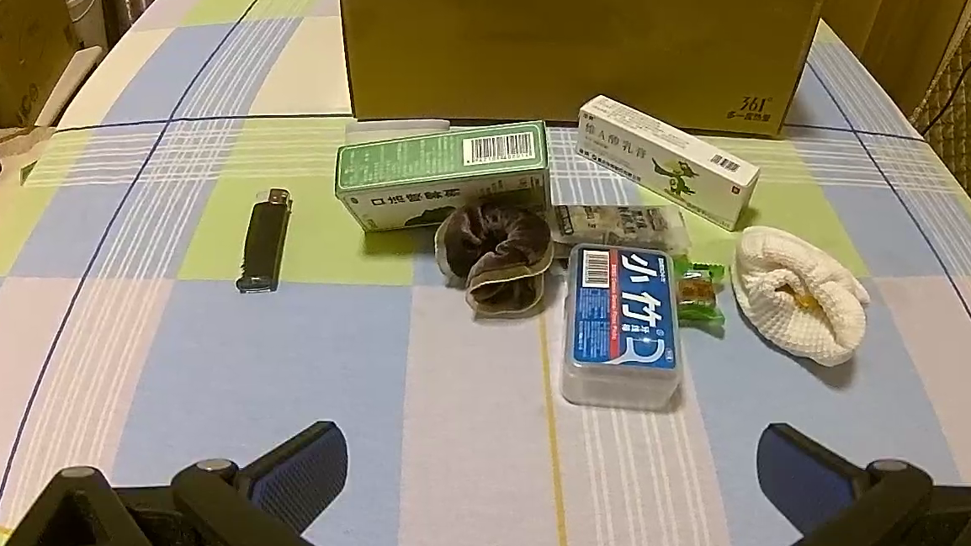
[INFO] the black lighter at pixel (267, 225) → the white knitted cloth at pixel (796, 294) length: 30 centimetres.
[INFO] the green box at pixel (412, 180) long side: 11 centimetres.
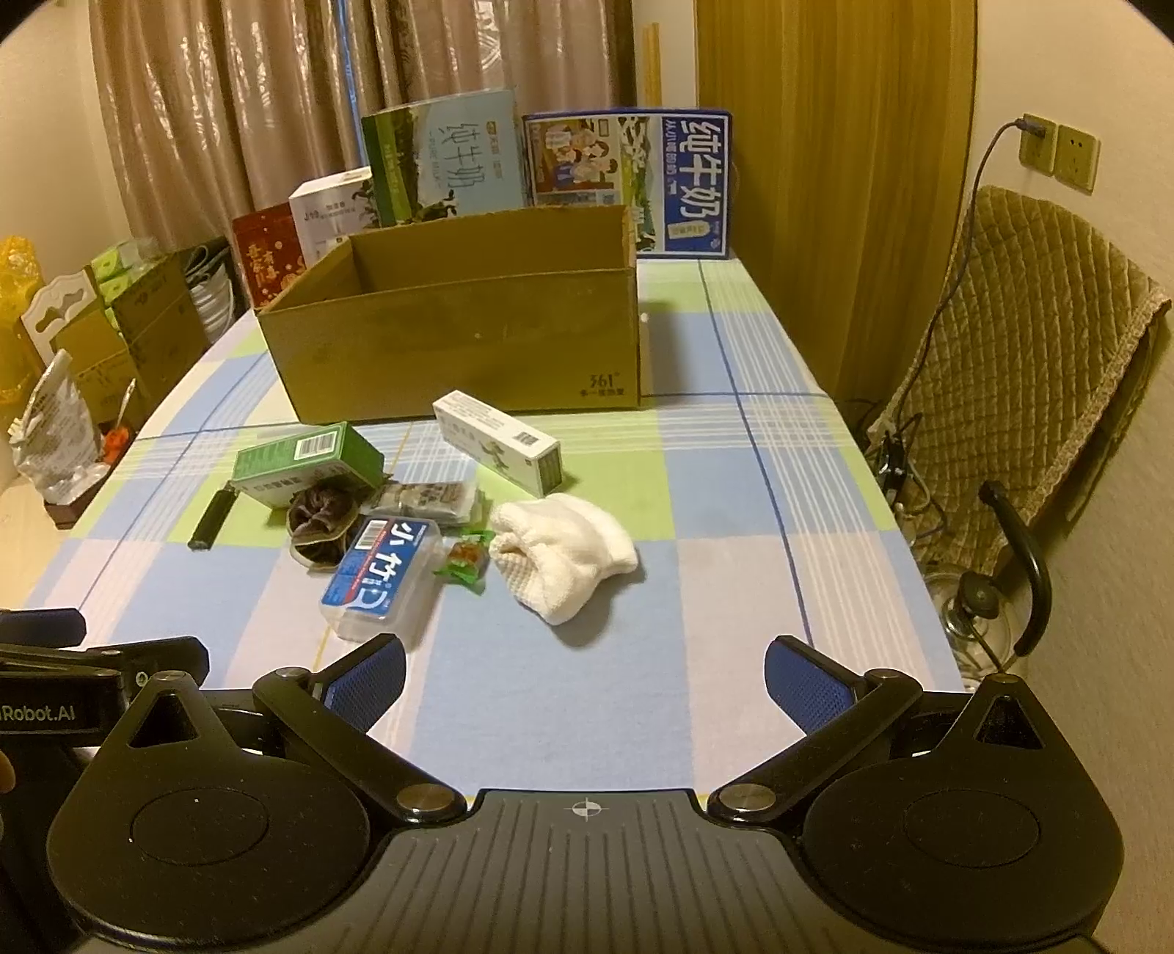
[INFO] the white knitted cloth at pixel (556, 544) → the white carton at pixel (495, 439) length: 13 centimetres.
